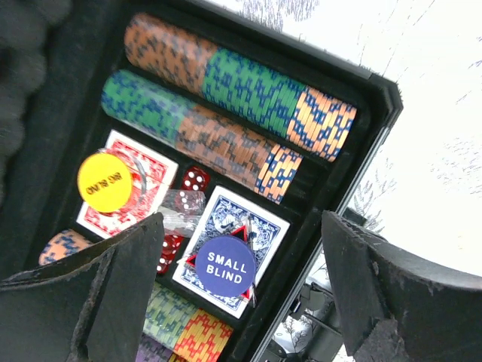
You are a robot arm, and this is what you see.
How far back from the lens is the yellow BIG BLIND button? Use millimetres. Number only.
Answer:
237
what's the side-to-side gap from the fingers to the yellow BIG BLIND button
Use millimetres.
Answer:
left: 112
